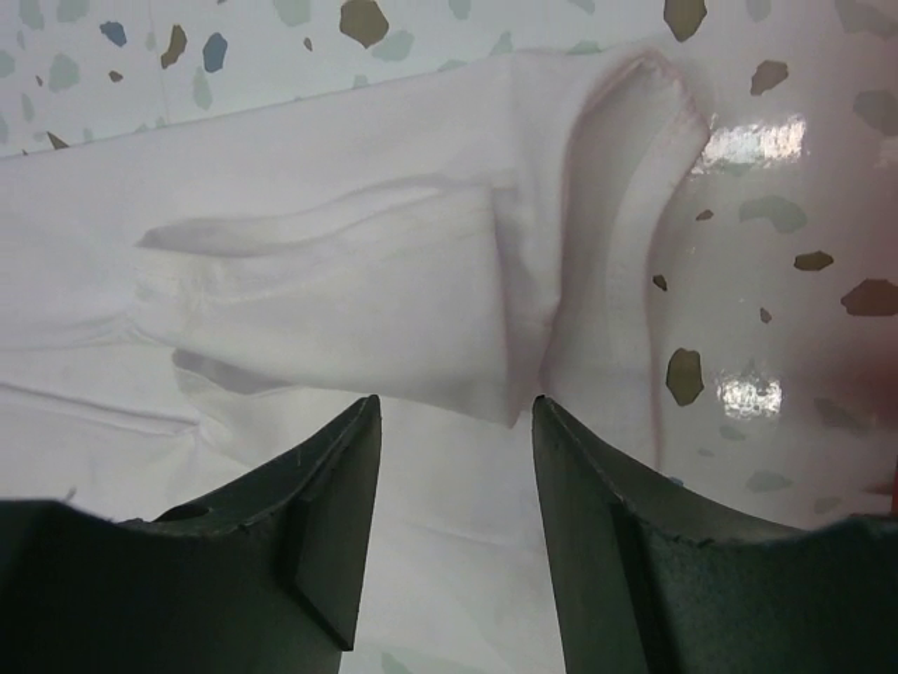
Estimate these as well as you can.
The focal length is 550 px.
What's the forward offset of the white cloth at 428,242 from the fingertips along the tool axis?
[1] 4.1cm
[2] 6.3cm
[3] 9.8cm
2
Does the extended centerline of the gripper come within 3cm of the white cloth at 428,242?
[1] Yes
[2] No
1
